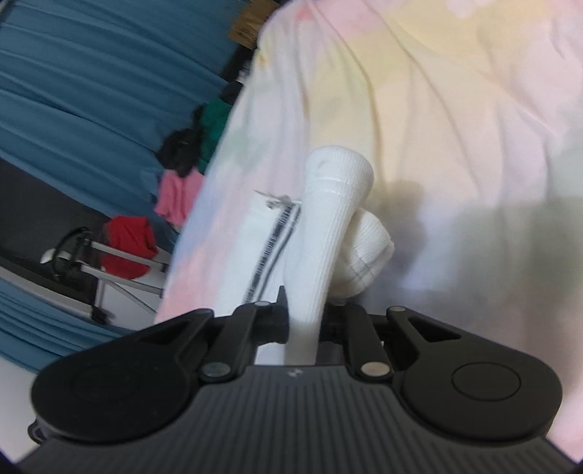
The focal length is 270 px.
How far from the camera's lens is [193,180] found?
125.1 cm

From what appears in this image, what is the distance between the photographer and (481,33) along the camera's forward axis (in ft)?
0.482

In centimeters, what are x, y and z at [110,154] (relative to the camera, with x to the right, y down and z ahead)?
(-108.6, -48.1, 131.5)

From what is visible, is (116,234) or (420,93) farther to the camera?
(116,234)

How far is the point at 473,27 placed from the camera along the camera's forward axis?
154 millimetres

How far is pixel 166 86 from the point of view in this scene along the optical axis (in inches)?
53.06

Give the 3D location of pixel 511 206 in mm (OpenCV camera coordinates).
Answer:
(136, -18, 127)

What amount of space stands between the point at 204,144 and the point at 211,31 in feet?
2.892

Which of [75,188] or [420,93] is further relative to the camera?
[75,188]

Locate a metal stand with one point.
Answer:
[101, 270]

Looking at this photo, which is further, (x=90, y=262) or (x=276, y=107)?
(x=90, y=262)

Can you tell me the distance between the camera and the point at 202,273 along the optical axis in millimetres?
447

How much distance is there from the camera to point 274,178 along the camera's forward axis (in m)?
0.359

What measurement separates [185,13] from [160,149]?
0.926 metres

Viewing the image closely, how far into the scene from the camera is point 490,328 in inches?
4.81

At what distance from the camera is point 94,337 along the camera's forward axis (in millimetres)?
1482

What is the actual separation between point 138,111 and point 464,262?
1.753 m

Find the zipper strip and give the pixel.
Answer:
(272, 240)

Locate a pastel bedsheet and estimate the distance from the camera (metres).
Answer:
[456, 108], 0.168 metres

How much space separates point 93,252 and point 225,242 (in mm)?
1133
